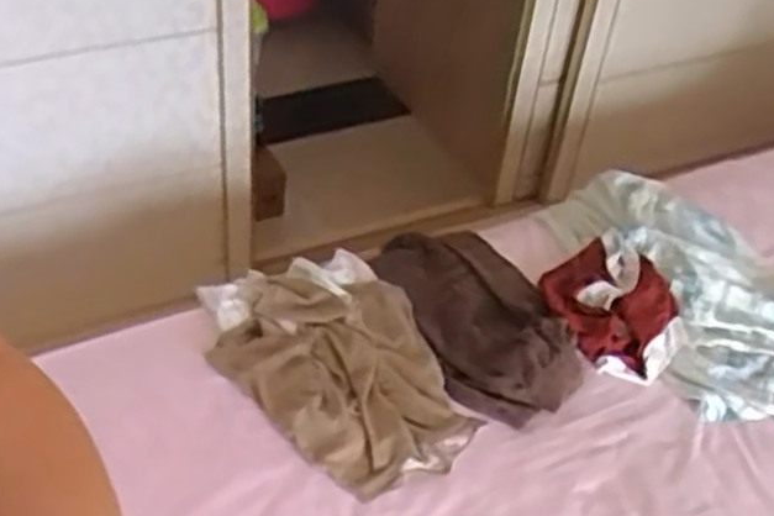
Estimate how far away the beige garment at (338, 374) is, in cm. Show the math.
Edges: (250, 271), (447, 469)
Real span: about 35.1 cm
Span in the image = sqrt((447 - 250)^2 + (469 - 271)^2) = 279 px
Focal length: about 980 px
Distance = focal length * real span / span in the image = 980 * 35.1 / 279 = 123.3 cm
